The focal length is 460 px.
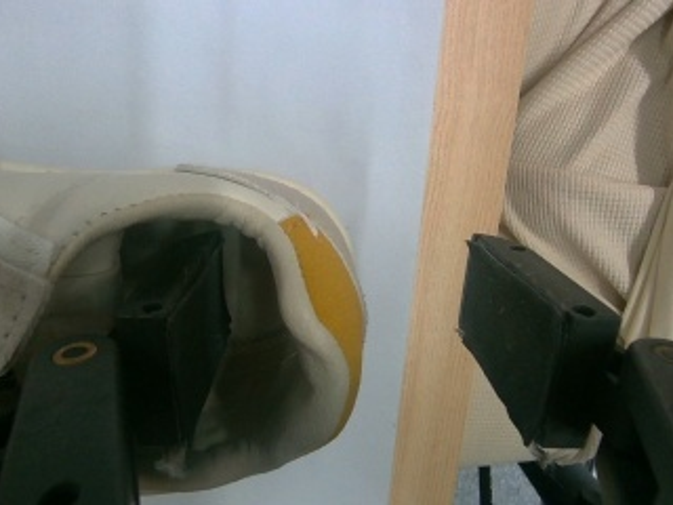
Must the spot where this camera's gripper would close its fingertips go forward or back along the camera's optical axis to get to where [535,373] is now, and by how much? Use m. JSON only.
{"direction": "back", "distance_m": 0.031}

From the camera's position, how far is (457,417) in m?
0.193

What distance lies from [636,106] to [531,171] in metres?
0.060

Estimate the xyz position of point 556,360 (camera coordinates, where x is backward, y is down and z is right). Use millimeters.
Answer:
(-78, 18, 36)

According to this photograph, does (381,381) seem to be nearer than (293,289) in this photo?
No

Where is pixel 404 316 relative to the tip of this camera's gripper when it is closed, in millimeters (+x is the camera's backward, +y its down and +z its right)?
(-39, 14, 21)

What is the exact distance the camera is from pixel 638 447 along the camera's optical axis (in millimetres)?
70

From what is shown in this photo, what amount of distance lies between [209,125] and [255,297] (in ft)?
0.162

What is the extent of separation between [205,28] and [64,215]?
0.067 meters

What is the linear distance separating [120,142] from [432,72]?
91mm

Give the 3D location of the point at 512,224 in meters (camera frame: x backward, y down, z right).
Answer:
(-0.251, -0.015, 0.093)

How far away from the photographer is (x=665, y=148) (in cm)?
23.9

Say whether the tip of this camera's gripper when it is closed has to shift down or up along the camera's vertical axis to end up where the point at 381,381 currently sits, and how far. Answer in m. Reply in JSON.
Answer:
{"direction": "down", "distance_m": 0.036}

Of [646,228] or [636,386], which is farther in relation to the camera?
[646,228]

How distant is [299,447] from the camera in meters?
0.103

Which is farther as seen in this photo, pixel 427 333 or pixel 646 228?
pixel 646 228

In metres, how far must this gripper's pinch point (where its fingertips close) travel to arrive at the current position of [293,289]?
0.028

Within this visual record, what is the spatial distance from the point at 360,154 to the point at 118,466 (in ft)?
0.356

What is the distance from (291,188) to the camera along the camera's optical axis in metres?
0.132

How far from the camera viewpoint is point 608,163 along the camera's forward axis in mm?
241

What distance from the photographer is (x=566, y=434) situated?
0.081 meters

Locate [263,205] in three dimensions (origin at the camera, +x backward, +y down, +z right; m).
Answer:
(-0.079, -0.008, -0.013)

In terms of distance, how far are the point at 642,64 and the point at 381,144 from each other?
18.3 cm

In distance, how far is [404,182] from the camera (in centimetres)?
14.3

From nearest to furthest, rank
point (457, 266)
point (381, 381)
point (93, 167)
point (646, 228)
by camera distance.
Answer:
1. point (93, 167)
2. point (381, 381)
3. point (457, 266)
4. point (646, 228)

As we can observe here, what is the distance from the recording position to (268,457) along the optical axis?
107 mm

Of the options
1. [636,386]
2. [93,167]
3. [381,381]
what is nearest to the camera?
[636,386]
